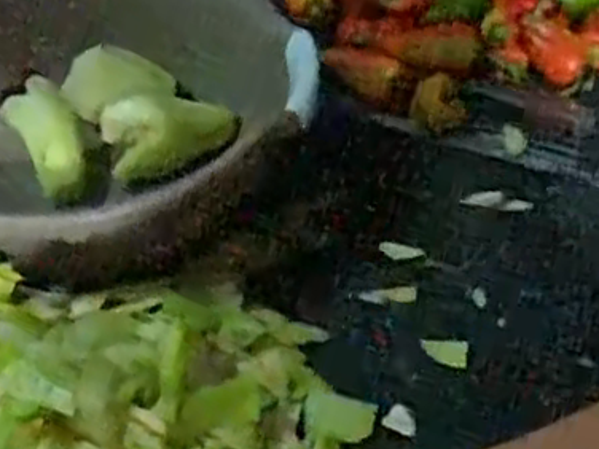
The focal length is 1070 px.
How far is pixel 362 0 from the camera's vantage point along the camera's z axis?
1075 mm

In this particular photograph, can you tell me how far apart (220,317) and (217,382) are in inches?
1.87

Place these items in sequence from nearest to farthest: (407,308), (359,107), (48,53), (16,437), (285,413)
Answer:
(16,437)
(285,413)
(407,308)
(359,107)
(48,53)

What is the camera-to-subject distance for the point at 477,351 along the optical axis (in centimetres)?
83.3

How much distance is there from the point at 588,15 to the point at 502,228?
0.964ft

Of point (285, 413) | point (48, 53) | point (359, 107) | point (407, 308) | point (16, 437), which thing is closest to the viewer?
point (16, 437)

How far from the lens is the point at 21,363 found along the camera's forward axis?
669mm

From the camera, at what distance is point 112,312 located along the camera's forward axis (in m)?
0.762

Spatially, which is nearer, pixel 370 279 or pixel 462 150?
pixel 370 279

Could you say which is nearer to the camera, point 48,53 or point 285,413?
point 285,413

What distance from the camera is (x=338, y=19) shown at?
1.086 m

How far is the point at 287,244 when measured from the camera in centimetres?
84.7

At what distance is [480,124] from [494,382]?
10.01 inches

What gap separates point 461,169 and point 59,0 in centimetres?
41.7

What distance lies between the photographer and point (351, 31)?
1.084 meters

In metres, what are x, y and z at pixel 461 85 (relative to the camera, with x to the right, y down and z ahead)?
(0.149, -0.128, 0.991)

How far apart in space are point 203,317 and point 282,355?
0.067m

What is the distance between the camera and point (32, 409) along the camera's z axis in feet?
2.146

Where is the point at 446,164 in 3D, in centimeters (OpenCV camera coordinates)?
(12.8, -5.2, 93.7)

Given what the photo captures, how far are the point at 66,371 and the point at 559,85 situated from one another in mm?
575

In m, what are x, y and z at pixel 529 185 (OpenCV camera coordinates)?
(0.201, -0.034, 0.946)

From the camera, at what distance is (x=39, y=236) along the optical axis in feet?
2.460

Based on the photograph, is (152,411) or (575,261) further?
(575,261)
